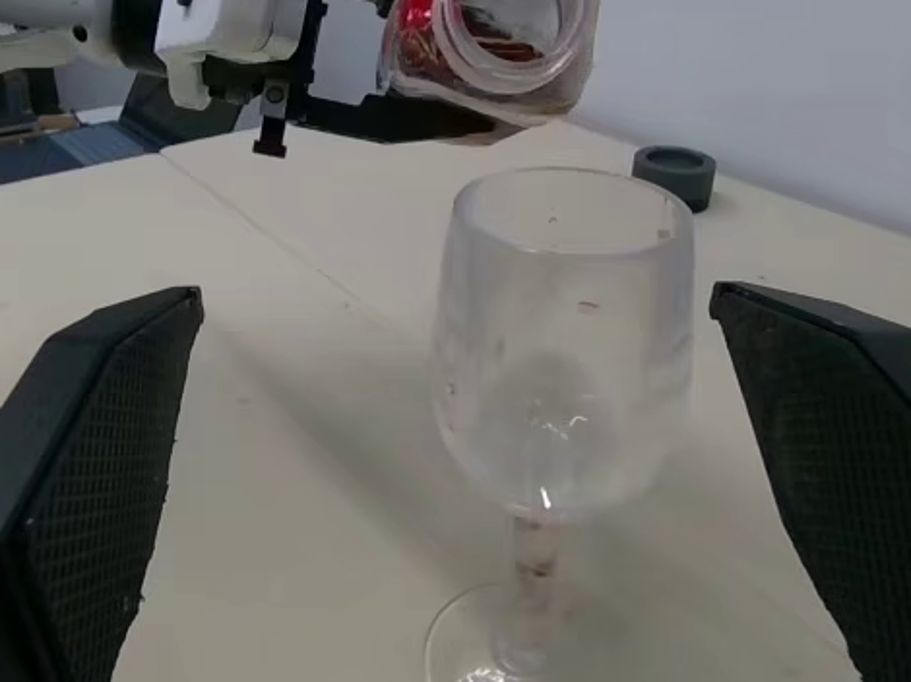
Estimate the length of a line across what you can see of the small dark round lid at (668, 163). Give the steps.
Actual size ≈ 5.9 cm
Opposite edges: (642, 148), (712, 190)
Size in the image = √((712 - 642)² + (190 - 148)²) = 82 px
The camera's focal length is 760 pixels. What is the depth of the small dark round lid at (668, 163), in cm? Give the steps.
Distance = focal length × actual size / size in the image = 760 × 5.9 / 82 = 54.7 cm
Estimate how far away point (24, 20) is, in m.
0.249
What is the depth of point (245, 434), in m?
0.354
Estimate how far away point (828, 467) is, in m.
0.078
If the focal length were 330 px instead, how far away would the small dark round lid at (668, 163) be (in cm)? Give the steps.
Distance = focal length × actual size / size in the image = 330 × 5.9 / 82 = 23.7 cm
